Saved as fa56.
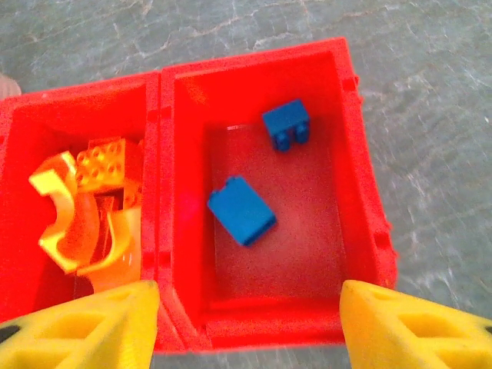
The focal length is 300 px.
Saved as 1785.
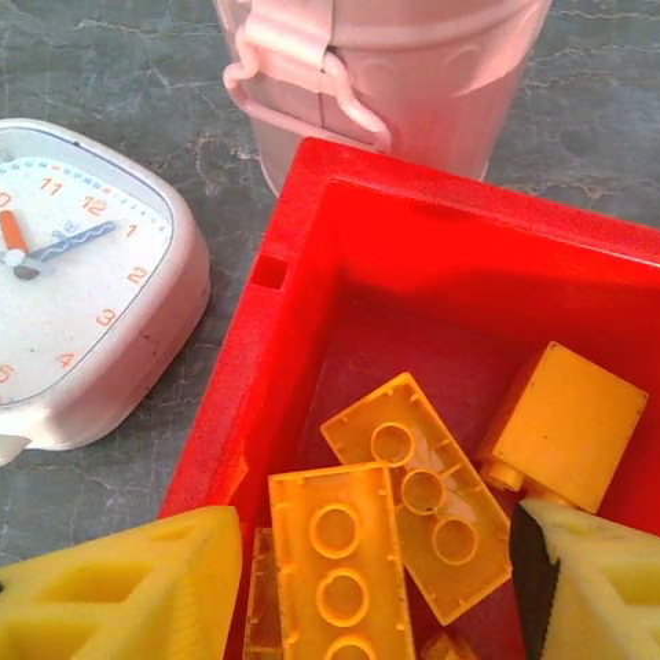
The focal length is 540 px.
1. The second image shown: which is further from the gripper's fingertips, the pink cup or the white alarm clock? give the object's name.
the white alarm clock
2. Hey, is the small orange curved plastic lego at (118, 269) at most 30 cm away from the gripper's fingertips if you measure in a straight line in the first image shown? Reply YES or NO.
YES
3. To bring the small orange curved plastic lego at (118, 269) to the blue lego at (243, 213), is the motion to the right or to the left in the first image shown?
right
